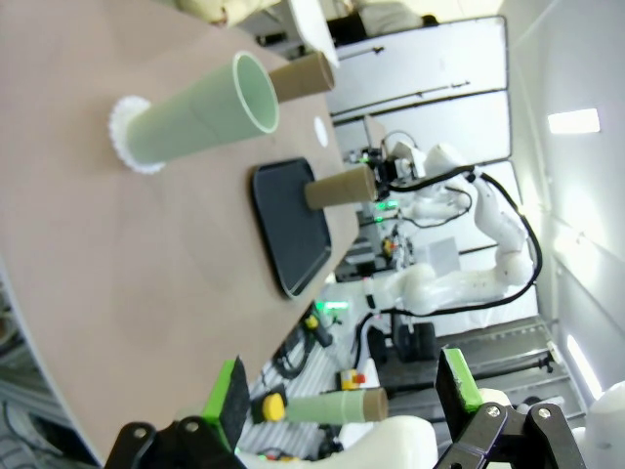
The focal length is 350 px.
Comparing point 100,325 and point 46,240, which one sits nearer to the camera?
point 46,240

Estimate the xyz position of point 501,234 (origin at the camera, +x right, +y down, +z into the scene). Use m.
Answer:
(0.552, -0.019, 0.937)

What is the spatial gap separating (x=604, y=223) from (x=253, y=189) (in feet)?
10.999

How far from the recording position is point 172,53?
455 millimetres

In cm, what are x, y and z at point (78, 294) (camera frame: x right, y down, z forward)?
(-21.3, 4.9, 27.4)

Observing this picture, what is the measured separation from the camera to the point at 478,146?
12.759 ft

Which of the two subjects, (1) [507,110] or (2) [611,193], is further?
(1) [507,110]

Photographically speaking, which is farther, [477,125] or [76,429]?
[477,125]

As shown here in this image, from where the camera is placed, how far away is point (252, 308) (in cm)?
55.0

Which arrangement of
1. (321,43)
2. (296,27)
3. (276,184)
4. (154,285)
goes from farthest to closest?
(321,43) → (296,27) → (276,184) → (154,285)

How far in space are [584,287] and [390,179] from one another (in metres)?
3.409

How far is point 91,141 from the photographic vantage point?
0.311 m

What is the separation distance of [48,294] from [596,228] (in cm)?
379.5

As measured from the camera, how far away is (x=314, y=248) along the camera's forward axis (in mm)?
851

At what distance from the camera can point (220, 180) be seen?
53.0 cm

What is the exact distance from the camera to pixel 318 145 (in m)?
1.046

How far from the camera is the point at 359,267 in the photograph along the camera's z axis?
278.4 cm

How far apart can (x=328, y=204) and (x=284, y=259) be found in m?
0.221

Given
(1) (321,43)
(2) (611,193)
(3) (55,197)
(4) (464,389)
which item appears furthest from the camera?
(2) (611,193)

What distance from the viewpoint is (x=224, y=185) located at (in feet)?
1.767

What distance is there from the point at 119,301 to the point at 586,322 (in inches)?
165.72

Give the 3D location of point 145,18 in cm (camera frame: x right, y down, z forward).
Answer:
(-23.7, -31.8, 40.0)

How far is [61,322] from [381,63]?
159.38 inches
